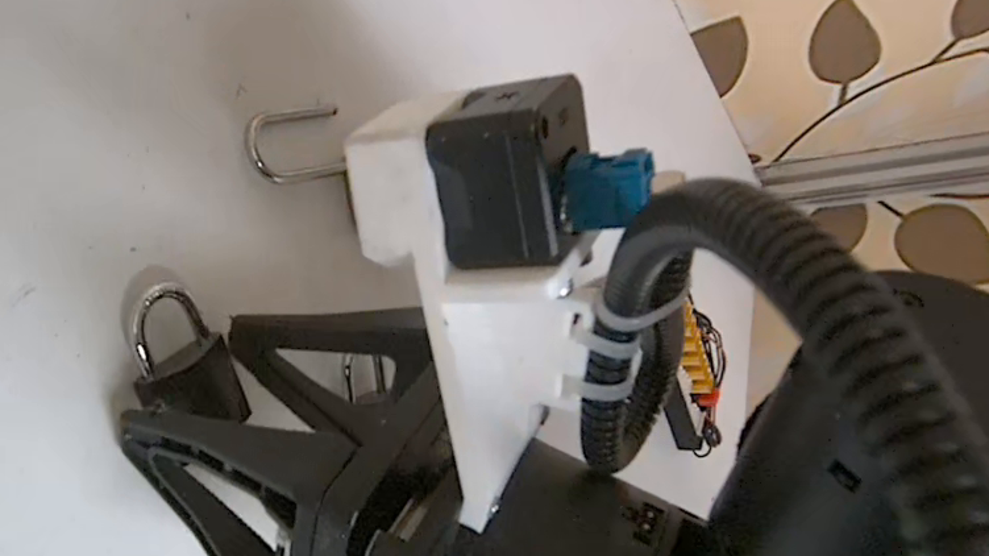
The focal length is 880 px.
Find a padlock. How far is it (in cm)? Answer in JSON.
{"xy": [195, 385], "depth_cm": 26.9}
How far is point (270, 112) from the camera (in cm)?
31.6
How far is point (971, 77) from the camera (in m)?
0.749
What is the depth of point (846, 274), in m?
0.096
